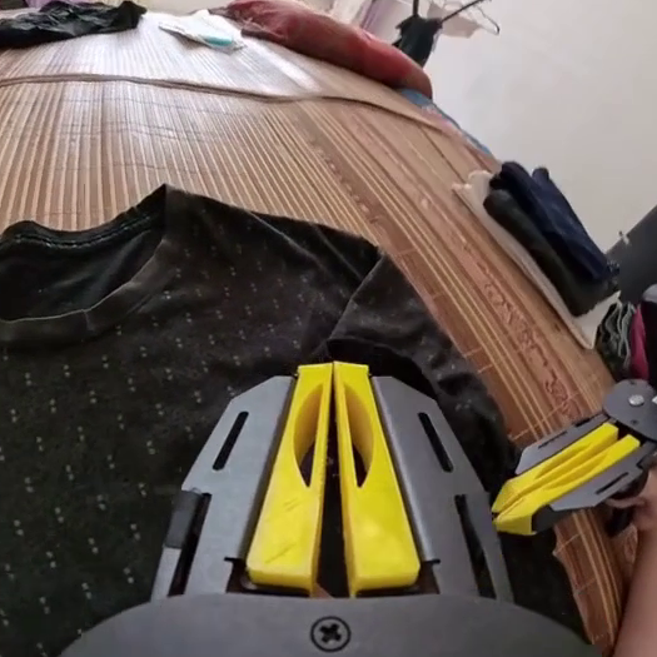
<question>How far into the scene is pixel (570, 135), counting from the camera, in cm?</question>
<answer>Around 188.9 cm</answer>
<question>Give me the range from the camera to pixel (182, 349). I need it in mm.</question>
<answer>Around 205 mm</answer>
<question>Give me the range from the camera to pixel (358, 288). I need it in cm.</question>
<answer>Around 29.6 cm</answer>
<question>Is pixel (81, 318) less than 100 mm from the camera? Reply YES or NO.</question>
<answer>NO</answer>
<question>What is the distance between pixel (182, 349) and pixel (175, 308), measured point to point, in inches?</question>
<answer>Around 1.2 in</answer>
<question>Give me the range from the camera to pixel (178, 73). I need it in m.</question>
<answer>Around 0.456 m</answer>
